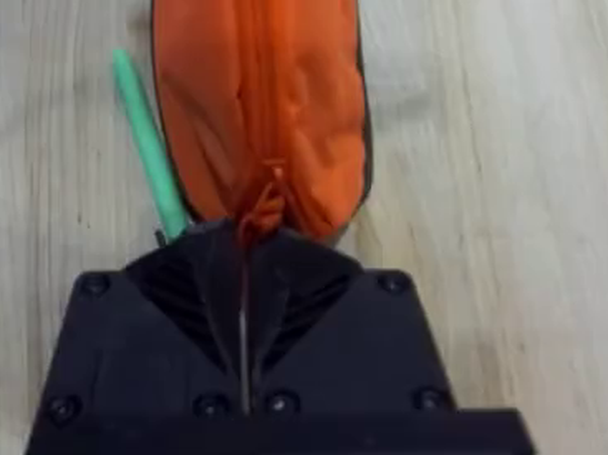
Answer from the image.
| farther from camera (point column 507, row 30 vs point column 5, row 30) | point column 507, row 30 |
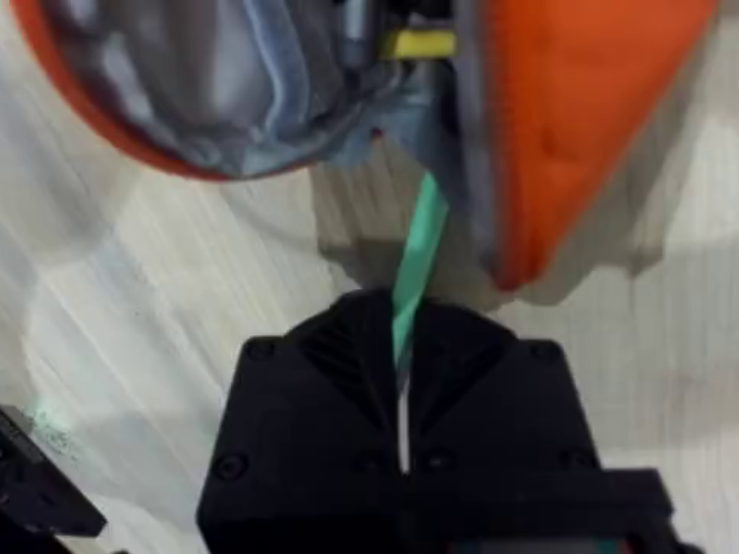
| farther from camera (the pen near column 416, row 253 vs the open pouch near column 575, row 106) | pen |
